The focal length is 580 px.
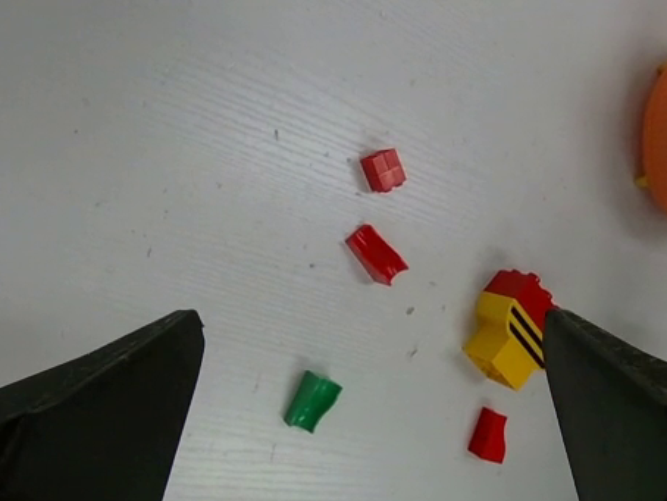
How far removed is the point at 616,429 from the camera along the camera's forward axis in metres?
0.098

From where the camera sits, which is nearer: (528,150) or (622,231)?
(528,150)

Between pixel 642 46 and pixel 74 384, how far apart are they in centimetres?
45.2

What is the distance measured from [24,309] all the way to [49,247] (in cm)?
3.0

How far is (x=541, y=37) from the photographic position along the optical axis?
14.67 inches

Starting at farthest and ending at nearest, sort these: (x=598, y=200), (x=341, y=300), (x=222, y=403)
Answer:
(x=598, y=200) > (x=341, y=300) > (x=222, y=403)

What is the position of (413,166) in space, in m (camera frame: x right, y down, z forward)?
(0.048, -0.050, 0.343)

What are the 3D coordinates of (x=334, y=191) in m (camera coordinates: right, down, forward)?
(0.001, -0.033, 0.325)

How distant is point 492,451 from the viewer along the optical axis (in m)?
0.368

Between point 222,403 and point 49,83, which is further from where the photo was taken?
point 222,403

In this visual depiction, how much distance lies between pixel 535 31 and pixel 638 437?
1.124ft

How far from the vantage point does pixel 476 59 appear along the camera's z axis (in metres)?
0.354

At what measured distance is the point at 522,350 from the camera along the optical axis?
34.9 cm

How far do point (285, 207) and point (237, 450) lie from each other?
0.440 feet

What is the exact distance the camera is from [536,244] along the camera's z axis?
386mm

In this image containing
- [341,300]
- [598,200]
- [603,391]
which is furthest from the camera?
[598,200]

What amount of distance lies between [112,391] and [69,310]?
0.189 meters

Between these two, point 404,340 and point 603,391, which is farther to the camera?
point 404,340

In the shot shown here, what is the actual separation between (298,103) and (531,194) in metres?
0.172

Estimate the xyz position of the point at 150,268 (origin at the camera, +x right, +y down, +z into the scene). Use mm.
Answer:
(-89, 9, 290)

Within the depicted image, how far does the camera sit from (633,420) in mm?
90

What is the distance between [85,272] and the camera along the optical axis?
0.916 feet

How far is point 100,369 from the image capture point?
0.348ft
